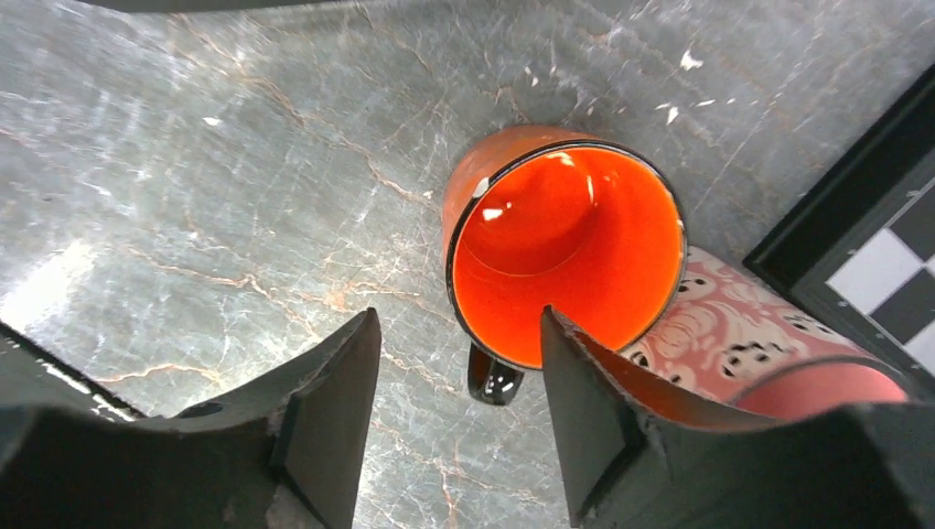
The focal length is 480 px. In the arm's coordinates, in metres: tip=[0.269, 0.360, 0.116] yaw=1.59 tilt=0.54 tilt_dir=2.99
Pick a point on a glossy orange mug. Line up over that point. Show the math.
Glossy orange mug: at (562, 228)
Spot straight below the gripper: (454, 294)
Error right in the picture ≈ 0.062 m
Error up in the picture ≈ 0.001 m
Picture right, in the arm's axes = (cos(yaw), sin(yaw)) = (cos(1.59), sin(1.59)) = (-0.019, 1.000)
Picture up, in the arm's axes = (-sin(yaw), cos(yaw)) = (-1.000, -0.019)
Move = error right × picture right + error up × picture up = 0.062 × (-0.019, 1.000) + 0.001 × (-1.000, -0.019) = (-0.002, 0.062) m
Target = tip + move = (0.269, 0.360) + (-0.002, 0.062) = (0.267, 0.422) m
Distance to move = √((-0.002)² + 0.062²) = 0.062 m
Lined up before moving (within 0.02 m)? 0.062 ≥ 0.02, so no
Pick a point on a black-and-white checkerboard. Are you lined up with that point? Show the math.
Black-and-white checkerboard: at (884, 278)
Spot straight below the gripper: (454, 294)
Error right in the picture ≈ 0.224 m
Error up in the picture ≈ -0.021 m (measured parallel to the ground, though from here the point appears above the landing spot)
Picture right, in the arm's axes = (cos(yaw), sin(yaw)) = (cos(1.59), sin(1.59)) = (-0.019, 1.000)
Picture up, in the arm's axes = (-sin(yaw), cos(yaw)) = (-1.000, -0.019)
Move = error right × picture right + error up × picture up = 0.224 × (-0.019, 1.000) + (-0.021) × (-1.000, -0.019) = (0.017, 0.224) m
Target = tip + move = (0.269, 0.360) + (0.017, 0.224) = (0.286, 0.584) m
Distance to move = √(0.017² + 0.224²) = 0.225 m
Lined up (within 0.02 m)? 0.225 ≥ 0.02, so no
